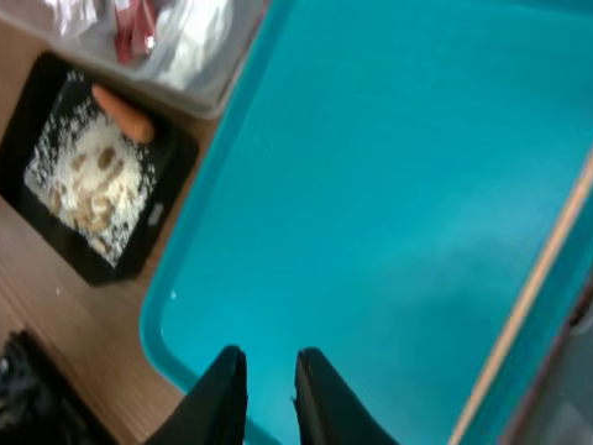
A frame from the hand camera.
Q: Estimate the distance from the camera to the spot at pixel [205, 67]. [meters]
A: 0.383 meters
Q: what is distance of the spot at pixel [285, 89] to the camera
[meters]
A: 0.365 meters
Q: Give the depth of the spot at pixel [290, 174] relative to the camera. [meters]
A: 0.354 meters
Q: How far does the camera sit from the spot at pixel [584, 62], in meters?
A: 0.273 meters
